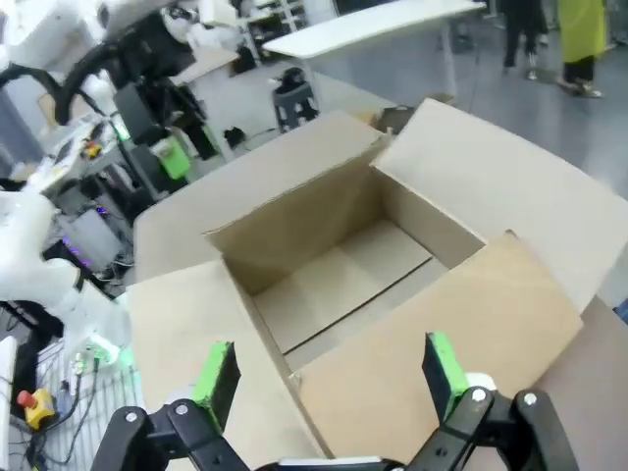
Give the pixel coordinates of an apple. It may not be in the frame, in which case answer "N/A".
N/A
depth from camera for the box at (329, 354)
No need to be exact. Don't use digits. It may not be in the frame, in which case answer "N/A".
twenty-seven centimetres
